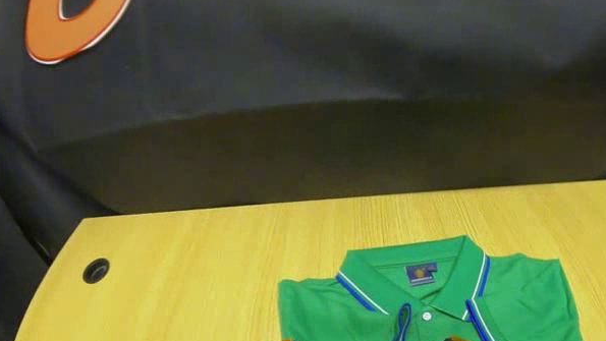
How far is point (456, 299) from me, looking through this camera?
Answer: 0.261 meters
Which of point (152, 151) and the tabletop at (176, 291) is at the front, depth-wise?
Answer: The tabletop at (176, 291)
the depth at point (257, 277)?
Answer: 0.356 meters
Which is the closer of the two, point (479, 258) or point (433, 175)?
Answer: Point (479, 258)
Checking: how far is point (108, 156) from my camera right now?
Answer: 0.450 meters
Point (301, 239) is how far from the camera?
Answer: 0.399 meters
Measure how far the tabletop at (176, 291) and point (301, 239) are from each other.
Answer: 0.178 meters
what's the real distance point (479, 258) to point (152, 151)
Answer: 0.452 meters
